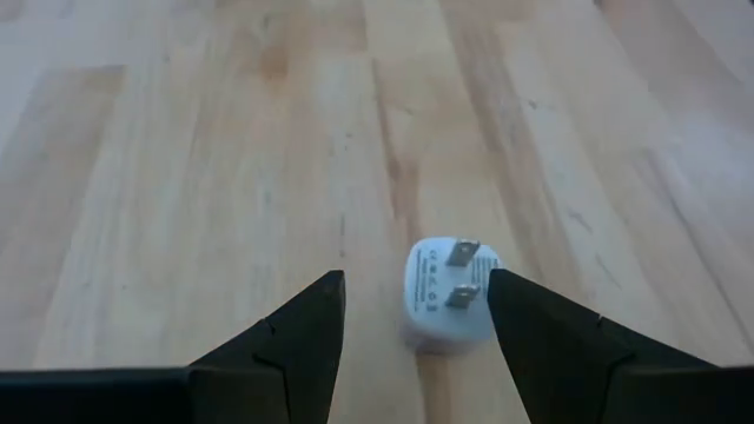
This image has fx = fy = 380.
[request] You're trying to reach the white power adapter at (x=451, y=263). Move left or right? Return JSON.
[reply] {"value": "right"}
